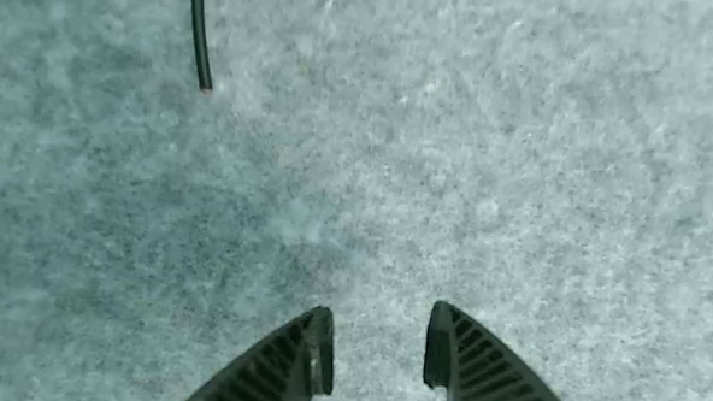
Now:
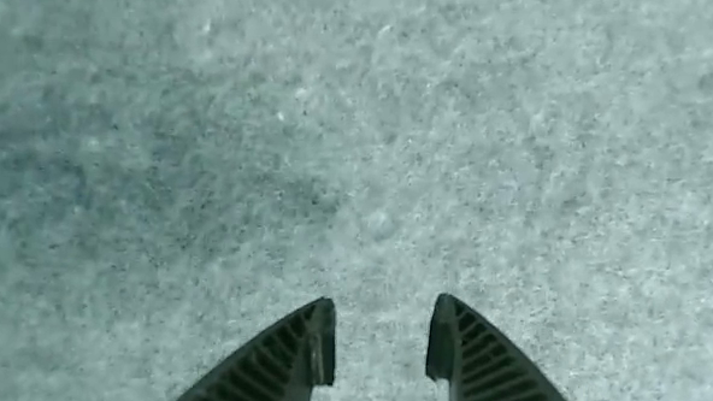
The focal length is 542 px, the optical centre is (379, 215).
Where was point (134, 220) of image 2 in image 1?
[234, 173]
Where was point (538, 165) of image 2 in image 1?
[655, 180]
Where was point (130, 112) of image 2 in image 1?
[250, 64]
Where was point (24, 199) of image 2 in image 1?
[124, 133]
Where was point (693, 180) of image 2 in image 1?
out of view
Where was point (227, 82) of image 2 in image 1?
[351, 50]
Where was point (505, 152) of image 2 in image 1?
[622, 161]
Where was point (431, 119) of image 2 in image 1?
[551, 117]
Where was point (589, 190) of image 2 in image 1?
[704, 213]
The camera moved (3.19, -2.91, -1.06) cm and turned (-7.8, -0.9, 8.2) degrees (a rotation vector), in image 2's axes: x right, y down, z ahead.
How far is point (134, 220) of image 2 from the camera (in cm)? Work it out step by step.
Same point in image 1: (234, 173)
Lens distortion: small
With the camera's turn undone = (234, 173) rotated by (7.8, 0.9, -8.2) degrees = (231, 119)
Parallax in y = 119 - 220 = -101 px
Pixels from centre = 119 - 215 = -96 px
Depth = (focal length * move down - pixels from centre * move ahead) / parallax = (542 * (-2.91) - (-96) * (-1.06)) / (-101) = (-1577.22 - 101.76) / (-101) = -1678.98 / (-101) = 16.6 cm
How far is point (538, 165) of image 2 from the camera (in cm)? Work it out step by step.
Same point in image 1: (655, 180)
Lens distortion: small
With the camera's turn undone = (655, 180) rotated by (7.8, 0.9, -8.2) degrees = (659, 63)
Parallax in x = 659 - 538 = 121 px
Pixels from centre = 659 - 379 = 280 px
Depth = (focal length * move right - pixels from centre * move ahead) / parallax = (542 * 3.19 - 280 * (-1.06)) / 121 = (1728.98 - (-296.8)) / 121 = 2025.78 / 121 = 16.7 cm
